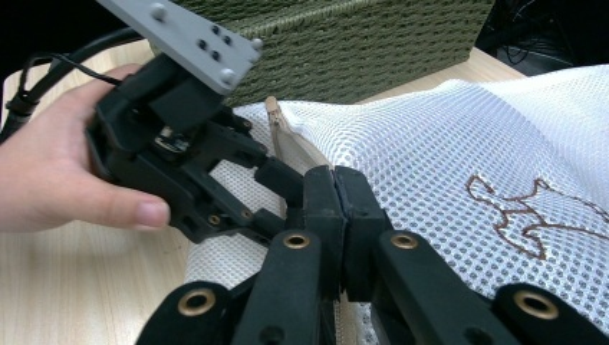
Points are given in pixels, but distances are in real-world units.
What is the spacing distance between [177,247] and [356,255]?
0.215 m

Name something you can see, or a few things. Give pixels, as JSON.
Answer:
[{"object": "zip", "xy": [277, 118]}]

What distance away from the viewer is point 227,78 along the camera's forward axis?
13.2cm

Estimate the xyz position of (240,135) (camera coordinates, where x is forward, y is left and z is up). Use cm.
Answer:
(21.6, 4.4, 2.5)

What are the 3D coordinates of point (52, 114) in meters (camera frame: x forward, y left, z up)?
(0.170, 0.138, 0.032)

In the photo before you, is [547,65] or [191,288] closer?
[191,288]

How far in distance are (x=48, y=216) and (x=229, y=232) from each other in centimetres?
9.4

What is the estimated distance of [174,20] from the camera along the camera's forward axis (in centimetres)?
13.1

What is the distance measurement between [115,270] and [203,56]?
0.654 feet

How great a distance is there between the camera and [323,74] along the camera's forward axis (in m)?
0.312

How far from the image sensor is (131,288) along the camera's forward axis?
9.27 inches

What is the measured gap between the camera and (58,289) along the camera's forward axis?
9.27 inches

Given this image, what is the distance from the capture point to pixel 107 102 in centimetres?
15.4

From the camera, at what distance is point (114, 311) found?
22.5 centimetres

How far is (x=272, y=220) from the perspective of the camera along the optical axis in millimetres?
190

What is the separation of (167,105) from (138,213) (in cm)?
5.7

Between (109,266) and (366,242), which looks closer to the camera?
(366,242)

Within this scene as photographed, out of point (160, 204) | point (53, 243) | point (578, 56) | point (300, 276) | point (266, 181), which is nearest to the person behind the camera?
point (300, 276)
